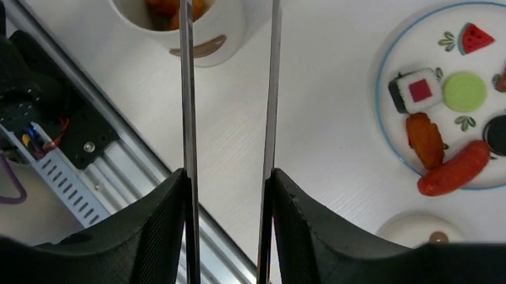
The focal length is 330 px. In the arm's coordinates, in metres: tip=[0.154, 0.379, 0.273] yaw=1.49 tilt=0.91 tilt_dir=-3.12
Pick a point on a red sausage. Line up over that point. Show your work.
Red sausage: at (457, 172)
Where the gripper would land: (256, 151)
Gap right in the picture ~ 0.210 m
Gap up in the picture ~ -0.017 m
Picture right, in the arm's axes = (cos(yaw), sin(yaw)) = (cos(1.49), sin(1.49)) = (0.081, 0.997)
Picture up, in the arm's axes = (-sin(yaw), cos(yaw)) = (-0.997, 0.081)
Move = gap right * picture right + gap up * picture up = 0.210 * (0.081, 0.997) + (-0.017) * (-0.997, 0.081) = (0.034, 0.208) m
New position = tip + move = (0.154, 0.379) + (0.034, 0.208) = (0.188, 0.587) m
Distance to move = sqrt(0.034**2 + 0.208**2) = 0.211 m
Lined up already (within 0.02 m)? 0.211 >= 0.02, so no
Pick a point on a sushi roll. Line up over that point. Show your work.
Sushi roll: at (415, 90)
Where the gripper would land: (256, 151)
Gap right in the picture ~ 0.173 m
Gap up in the picture ~ 0.068 m
Picture right, in the arm's axes = (cos(yaw), sin(yaw)) = (cos(1.49), sin(1.49)) = (0.081, 0.997)
Picture up, in the arm's axes = (-sin(yaw), cos(yaw)) = (-0.997, 0.081)
Move = gap right * picture right + gap up * picture up = 0.173 * (0.081, 0.997) + 0.068 * (-0.997, 0.081) = (-0.054, 0.178) m
New position = tip + move = (0.154, 0.379) + (-0.054, 0.178) = (0.100, 0.557) m
Distance to move = sqrt((-0.054)**2 + 0.178**2) = 0.186 m
Lined up already (within 0.02 m)? 0.186 >= 0.02, so no
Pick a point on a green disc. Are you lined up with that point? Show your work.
Green disc: at (464, 89)
Where the gripper would land: (256, 151)
Gap right in the picture ~ 0.234 m
Gap up in the picture ~ 0.073 m
Picture right, in the arm's axes = (cos(yaw), sin(yaw)) = (cos(1.49), sin(1.49)) = (0.081, 0.997)
Picture up, in the arm's axes = (-sin(yaw), cos(yaw)) = (-0.997, 0.081)
Move = gap right * picture right + gap up * picture up = 0.234 * (0.081, 0.997) + 0.073 * (-0.997, 0.081) = (-0.054, 0.239) m
New position = tip + move = (0.154, 0.379) + (-0.054, 0.239) = (0.100, 0.618) m
Distance to move = sqrt((-0.054)**2 + 0.239**2) = 0.245 m
Lined up (within 0.02 m)? 0.245 >= 0.02, so no
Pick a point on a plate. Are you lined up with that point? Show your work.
Plate: at (423, 46)
Where the gripper would land: (256, 151)
Gap right in the picture ~ 0.190 m
Gap up in the picture ~ 0.121 m
Picture right, in the arm's axes = (cos(yaw), sin(yaw)) = (cos(1.49), sin(1.49)) = (0.081, 0.997)
Picture up, in the arm's axes = (-sin(yaw), cos(yaw)) = (-0.997, 0.081)
Move = gap right * picture right + gap up * picture up = 0.190 * (0.081, 0.997) + 0.121 * (-0.997, 0.081) = (-0.105, 0.199) m
New position = tip + move = (0.154, 0.379) + (-0.105, 0.199) = (0.049, 0.578) m
Distance to move = sqrt((-0.105)**2 + 0.199**2) = 0.225 m
Lined up (within 0.02 m)? 0.225 >= 0.02, so no
